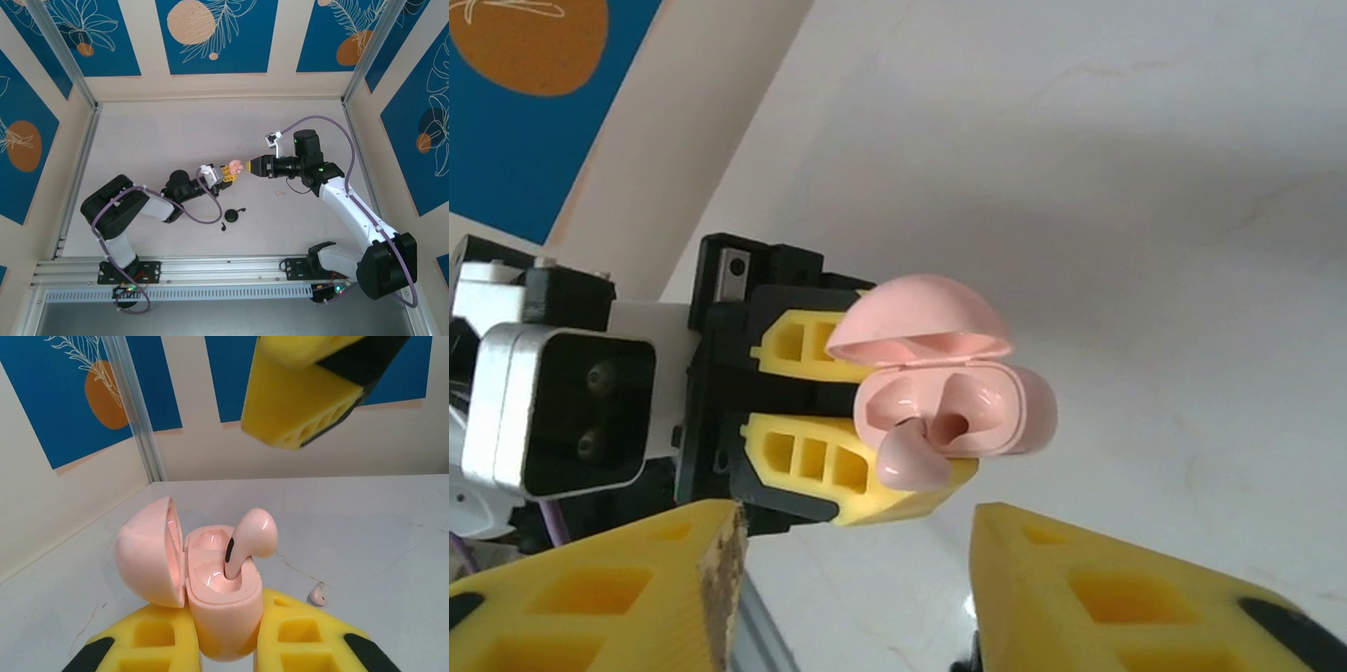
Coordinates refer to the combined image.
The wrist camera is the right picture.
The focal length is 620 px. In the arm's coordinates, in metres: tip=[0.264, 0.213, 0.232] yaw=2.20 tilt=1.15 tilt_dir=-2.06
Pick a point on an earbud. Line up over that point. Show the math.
Earbud: at (909, 455)
Going straight down, the gripper lands at: (1255, 600)
Error right in the picture ≈ -0.016 m
Error up in the picture ≈ 0.021 m
Picture right, in the arm's axes = (cos(yaw), sin(yaw)) = (cos(2.20), sin(2.20)) = (-0.589, 0.808)
Picture up, in the arm's axes = (-sin(yaw), cos(yaw)) = (-0.808, -0.589)
Move = error right × picture right + error up × picture up = -0.016 × (-0.589, 0.808) + 0.021 × (-0.808, -0.589) = (-0.008, -0.025) m
New position = tip + move = (0.264, 0.213) + (-0.008, -0.025) = (0.256, 0.188) m
Length of the move = √((-0.008)² + (-0.025)²) = 0.026 m
Lined up before moving (within 0.02 m)? 0.026 ≥ 0.02, so no
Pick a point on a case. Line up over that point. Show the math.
Case: at (968, 387)
Going straight down, the gripper lands at: (1255, 600)
Error right in the picture ≈ -0.006 m
Error up in the picture ≈ 0.038 m
Picture right, in the arm's axes = (cos(yaw), sin(yaw)) = (cos(2.20), sin(2.20)) = (-0.589, 0.808)
Picture up, in the arm's axes = (-sin(yaw), cos(yaw)) = (-0.808, -0.589)
Move = error right × picture right + error up × picture up = -0.006 × (-0.589, 0.808) + 0.038 × (-0.808, -0.589) = (-0.027, -0.027) m
New position = tip + move = (0.264, 0.213) + (-0.027, -0.027) = (0.237, 0.186) m
Length of the move = √((-0.027)² + (-0.027)²) = 0.038 m
Lined up before moving (within 0.02 m)? 0.038 ≥ 0.02, so no
